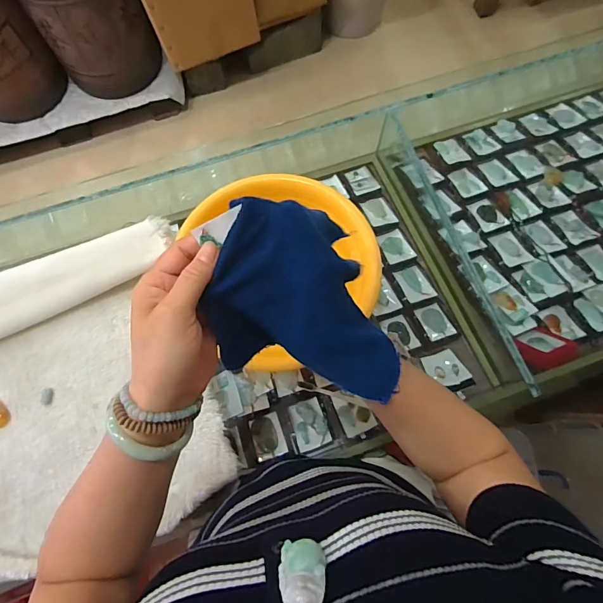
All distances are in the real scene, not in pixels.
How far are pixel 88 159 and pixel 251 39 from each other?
0.913m

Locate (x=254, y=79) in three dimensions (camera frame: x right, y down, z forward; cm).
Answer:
(-22.2, -106.1, 189.7)

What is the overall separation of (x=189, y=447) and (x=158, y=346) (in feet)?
1.220

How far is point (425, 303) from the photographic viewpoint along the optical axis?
2.376 ft

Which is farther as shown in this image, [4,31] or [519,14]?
[519,14]

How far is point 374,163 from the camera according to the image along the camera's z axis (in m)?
0.856

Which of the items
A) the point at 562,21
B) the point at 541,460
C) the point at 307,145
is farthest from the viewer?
the point at 562,21

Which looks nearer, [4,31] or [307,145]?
[307,145]

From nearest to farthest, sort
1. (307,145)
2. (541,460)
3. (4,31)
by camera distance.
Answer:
(307,145), (541,460), (4,31)

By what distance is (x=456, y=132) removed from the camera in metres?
0.876

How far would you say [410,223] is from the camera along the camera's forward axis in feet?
2.675

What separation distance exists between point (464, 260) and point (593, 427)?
0.758 metres

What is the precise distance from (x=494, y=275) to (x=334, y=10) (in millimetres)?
1723

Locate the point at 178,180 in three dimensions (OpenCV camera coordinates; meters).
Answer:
(-0.251, -0.248, 0.812)

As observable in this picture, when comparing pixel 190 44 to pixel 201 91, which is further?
pixel 201 91

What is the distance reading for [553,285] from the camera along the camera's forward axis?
717mm

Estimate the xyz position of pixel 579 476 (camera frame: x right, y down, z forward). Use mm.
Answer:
(784, 493, 1118)

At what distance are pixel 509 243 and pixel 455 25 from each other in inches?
66.76

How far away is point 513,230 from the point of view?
2.557 feet

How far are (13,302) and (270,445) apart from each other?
0.444 meters

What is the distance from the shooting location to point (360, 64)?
1.884 meters

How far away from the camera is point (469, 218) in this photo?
0.792m

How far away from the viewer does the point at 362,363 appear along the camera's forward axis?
0.317m
